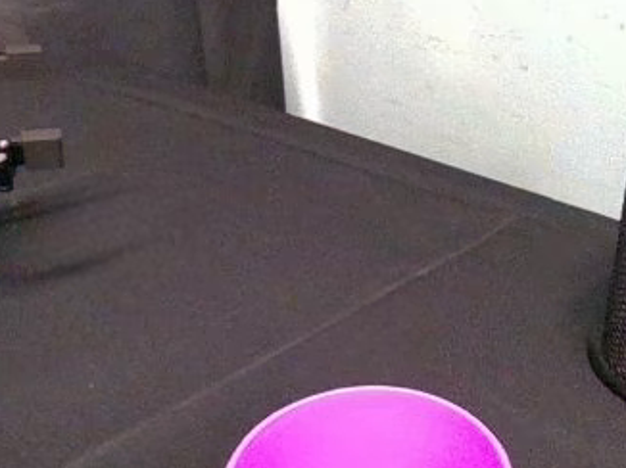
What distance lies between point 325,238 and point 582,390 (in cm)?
18.4

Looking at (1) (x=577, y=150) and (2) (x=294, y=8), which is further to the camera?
(2) (x=294, y=8)

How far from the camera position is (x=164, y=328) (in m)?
0.371

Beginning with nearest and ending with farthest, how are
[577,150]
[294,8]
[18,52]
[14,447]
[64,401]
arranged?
[14,447] → [64,401] → [18,52] → [577,150] → [294,8]

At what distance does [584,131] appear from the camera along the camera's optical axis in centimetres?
75.7

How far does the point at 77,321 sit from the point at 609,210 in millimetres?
567

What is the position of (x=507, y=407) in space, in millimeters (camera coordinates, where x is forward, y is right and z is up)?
(307, 79, -71)

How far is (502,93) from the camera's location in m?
0.822

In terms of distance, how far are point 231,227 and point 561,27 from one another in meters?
0.441

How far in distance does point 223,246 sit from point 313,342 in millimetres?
115

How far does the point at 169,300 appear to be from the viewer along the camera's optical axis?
0.395 m

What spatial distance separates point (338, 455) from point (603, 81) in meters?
0.643

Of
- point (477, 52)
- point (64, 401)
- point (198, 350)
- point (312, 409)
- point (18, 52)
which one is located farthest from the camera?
point (477, 52)

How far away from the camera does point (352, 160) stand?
559 millimetres

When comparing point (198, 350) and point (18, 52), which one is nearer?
point (198, 350)

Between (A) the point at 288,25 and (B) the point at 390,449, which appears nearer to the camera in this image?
(B) the point at 390,449

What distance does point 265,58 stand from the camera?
0.991 metres

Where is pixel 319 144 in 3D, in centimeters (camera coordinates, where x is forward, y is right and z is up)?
(59.2, 0.5, 6.9)

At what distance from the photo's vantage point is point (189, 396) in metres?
0.323

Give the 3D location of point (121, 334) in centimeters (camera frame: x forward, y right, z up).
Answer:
(36.9, -9.4, -5.0)

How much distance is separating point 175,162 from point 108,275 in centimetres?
17.2

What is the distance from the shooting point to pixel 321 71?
1.057 m

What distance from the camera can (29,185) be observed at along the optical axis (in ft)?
1.802
